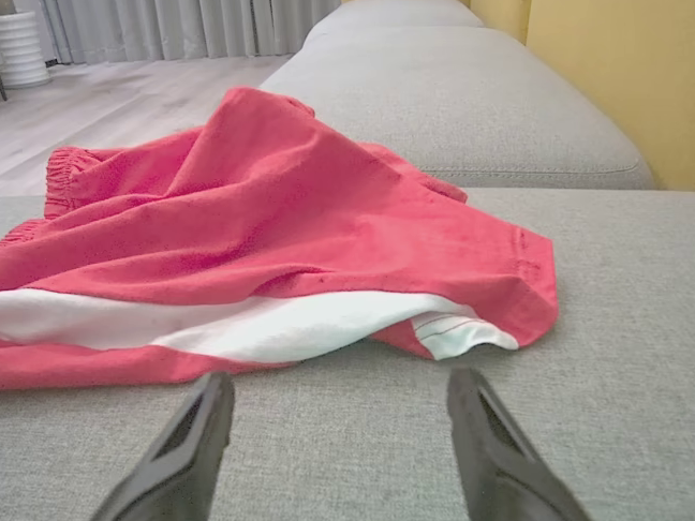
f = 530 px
The garment at pixel x=246, y=227 lies at roughly 0.256 m from the camera.
The z-distance from the camera to pixel x=162, y=313 is 0.217 m.
Looking through the camera, pixel x=250, y=229 is about 0.257 m away.
Of pixel x=178, y=455 and pixel x=50, y=331, the one sitting further away is pixel x=50, y=331.
